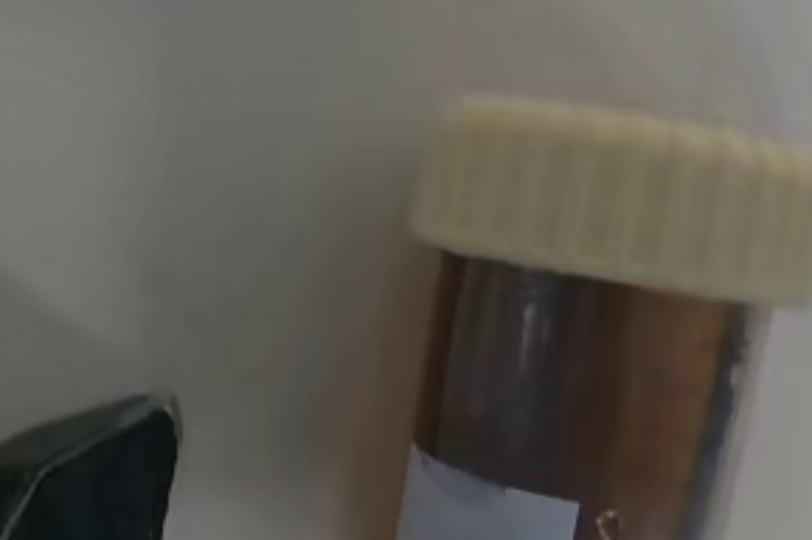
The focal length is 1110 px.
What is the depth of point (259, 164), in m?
0.106
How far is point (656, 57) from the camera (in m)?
0.113
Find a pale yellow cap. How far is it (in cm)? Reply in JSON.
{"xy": [622, 195], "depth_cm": 9.2}
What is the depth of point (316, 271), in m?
0.109
